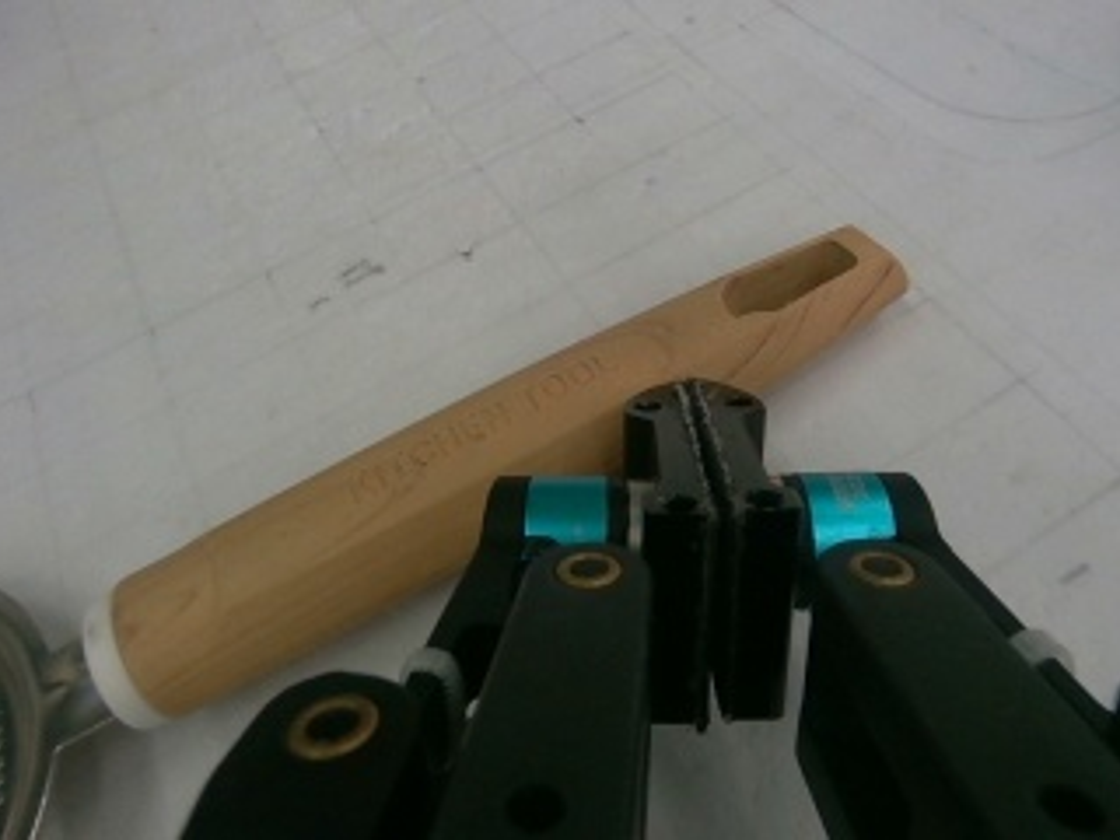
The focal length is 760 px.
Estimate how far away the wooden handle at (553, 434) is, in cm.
10.6
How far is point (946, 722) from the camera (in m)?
0.05
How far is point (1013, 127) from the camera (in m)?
0.14
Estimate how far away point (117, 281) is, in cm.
15.2
